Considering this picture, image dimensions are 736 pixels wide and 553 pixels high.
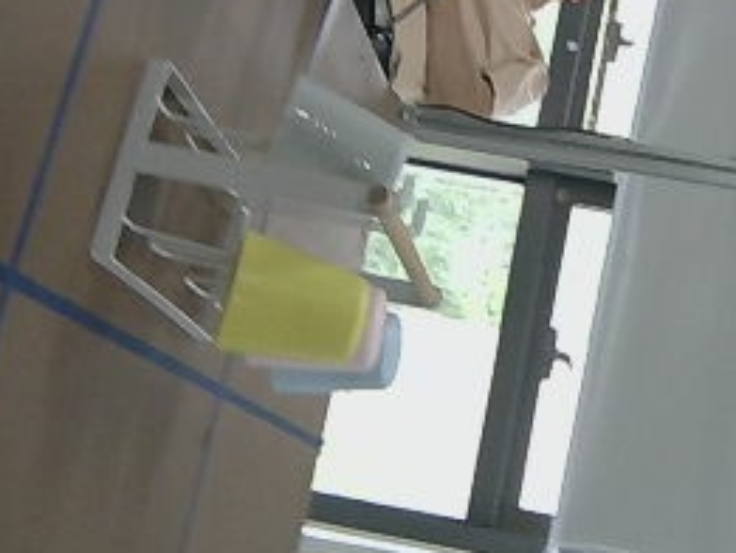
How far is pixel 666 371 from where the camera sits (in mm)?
2696

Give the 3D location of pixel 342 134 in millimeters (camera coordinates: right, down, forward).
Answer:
(-16, -91, 848)

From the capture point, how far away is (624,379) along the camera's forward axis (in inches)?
106.74

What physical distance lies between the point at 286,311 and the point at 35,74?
0.674 ft

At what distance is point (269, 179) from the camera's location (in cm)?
82.1

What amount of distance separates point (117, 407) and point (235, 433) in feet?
0.91

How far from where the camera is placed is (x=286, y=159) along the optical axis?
33.21 inches

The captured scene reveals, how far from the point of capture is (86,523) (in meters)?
0.90

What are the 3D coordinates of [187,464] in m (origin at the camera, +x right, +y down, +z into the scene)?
(-0.139, 0.146, 1.082)

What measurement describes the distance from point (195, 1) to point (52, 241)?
0.22 meters

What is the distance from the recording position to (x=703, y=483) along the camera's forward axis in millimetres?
2625

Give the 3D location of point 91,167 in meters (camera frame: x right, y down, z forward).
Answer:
(-0.162, -0.066, 0.809)

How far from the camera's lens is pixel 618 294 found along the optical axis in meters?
2.76

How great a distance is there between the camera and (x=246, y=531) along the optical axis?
1283 millimetres

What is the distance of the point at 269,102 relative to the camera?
3.616 feet

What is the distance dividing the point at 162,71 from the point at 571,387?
2.16m

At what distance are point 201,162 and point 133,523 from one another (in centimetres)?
29.6
